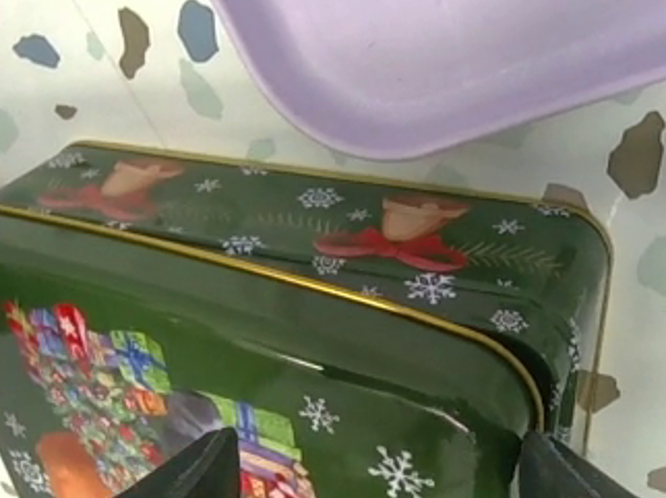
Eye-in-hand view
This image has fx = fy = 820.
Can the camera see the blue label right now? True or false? false
